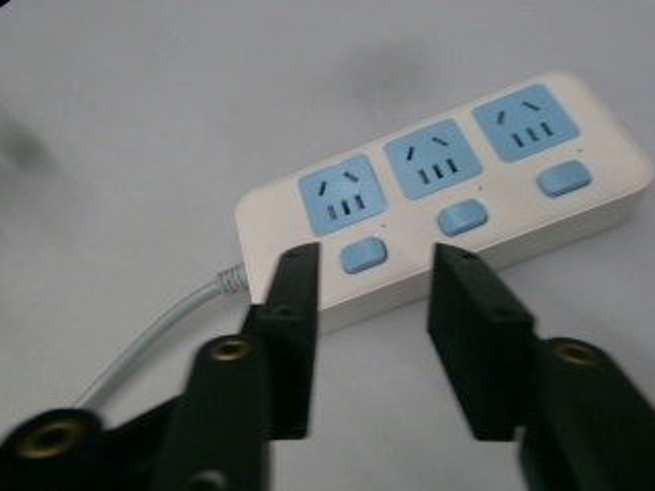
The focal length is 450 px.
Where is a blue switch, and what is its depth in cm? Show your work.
Pixel: (363, 254)
Opposite edges: (341, 262), (384, 247)
Size in pixels = √((384 - 341)² + (262 - 247)²) = 46 px
Physical size ≈ 1.8 cm
Distance from the camera = focal length · physical size / size in pixels = 450 · 1.8 / 46 = 17.6 cm
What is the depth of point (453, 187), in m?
0.184
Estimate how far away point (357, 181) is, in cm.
19.8
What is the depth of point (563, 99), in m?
0.190
